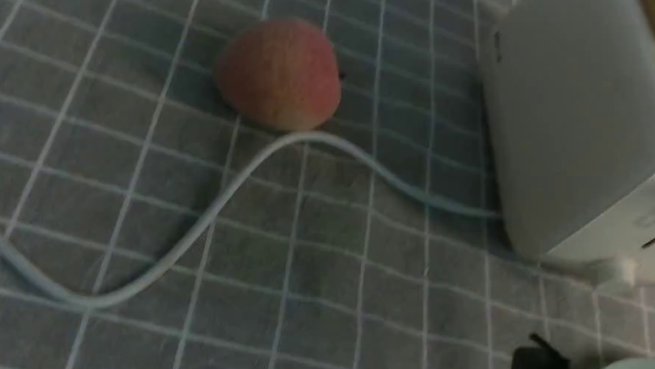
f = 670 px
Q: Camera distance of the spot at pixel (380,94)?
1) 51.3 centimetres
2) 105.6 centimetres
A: 1
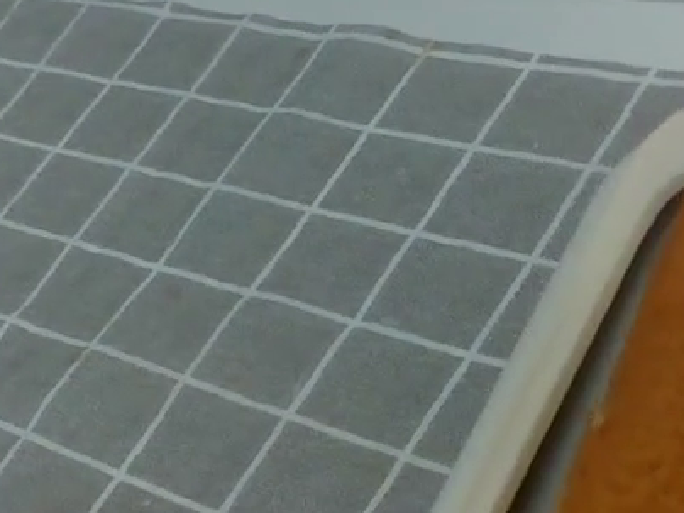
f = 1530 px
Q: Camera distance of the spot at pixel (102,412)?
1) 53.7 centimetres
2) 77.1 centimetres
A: 1
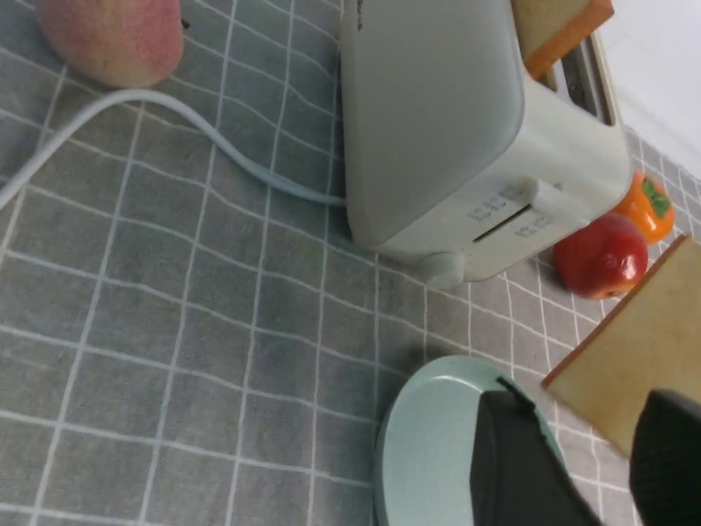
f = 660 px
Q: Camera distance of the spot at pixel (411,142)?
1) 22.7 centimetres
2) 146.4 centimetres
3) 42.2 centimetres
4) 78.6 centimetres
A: 3
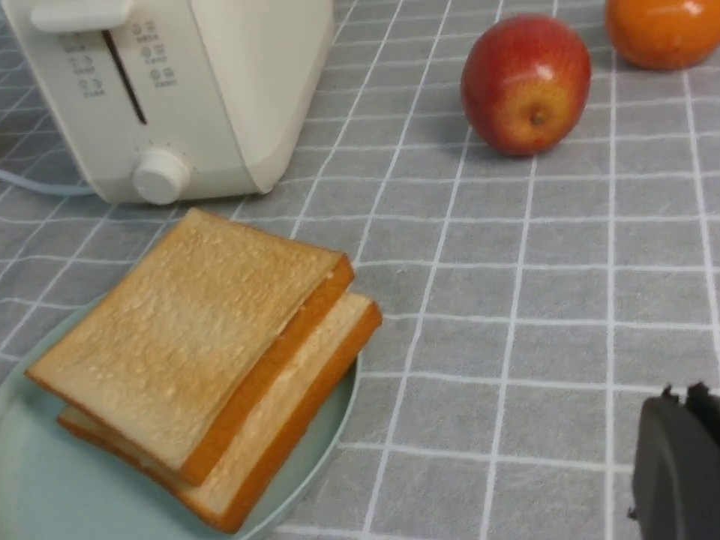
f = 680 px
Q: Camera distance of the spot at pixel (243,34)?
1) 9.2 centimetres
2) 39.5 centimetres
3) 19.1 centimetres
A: 2
